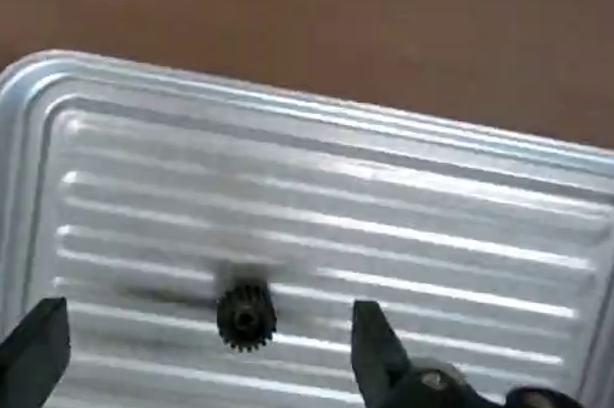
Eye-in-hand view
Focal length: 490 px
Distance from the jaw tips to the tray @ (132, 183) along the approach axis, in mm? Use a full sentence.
For the fingertips to be even with the tray @ (132, 183), the arm must advance 25 mm.
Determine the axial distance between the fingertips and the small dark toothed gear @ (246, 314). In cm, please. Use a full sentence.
Looking down the gripper's axis, the fingertips are behind the small dark toothed gear @ (246, 314) by 1.9 cm.
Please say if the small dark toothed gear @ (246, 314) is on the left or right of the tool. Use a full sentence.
Relative to the gripper, the small dark toothed gear @ (246, 314) is on the right.
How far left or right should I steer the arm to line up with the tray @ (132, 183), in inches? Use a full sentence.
The sideways correction needed to align the end effector with the tray @ (132, 183) is 1.2 in left.
